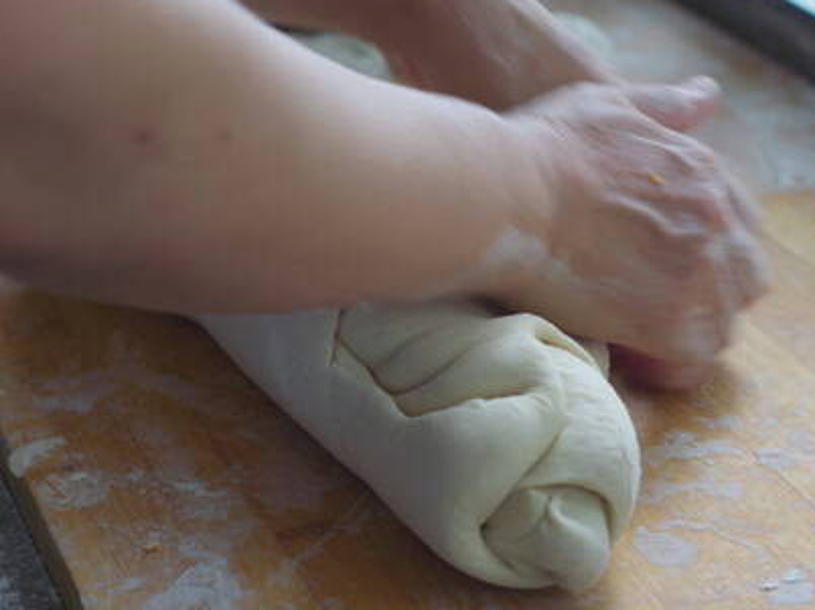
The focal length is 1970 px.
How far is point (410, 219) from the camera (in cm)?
70.6
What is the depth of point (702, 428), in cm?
85.8
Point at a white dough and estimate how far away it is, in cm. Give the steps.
Pixel: (459, 428)
Endpoints: (199, 319), (629, 517)
Span in pixels = sqrt((629 - 199)^2 + (517 - 319)^2) = 473 px
Actual span ≈ 18.5 cm
Depth = focal length * actual span / span in pixels = 1970 * 18.5 / 473 = 77.1 cm
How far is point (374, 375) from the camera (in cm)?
80.4
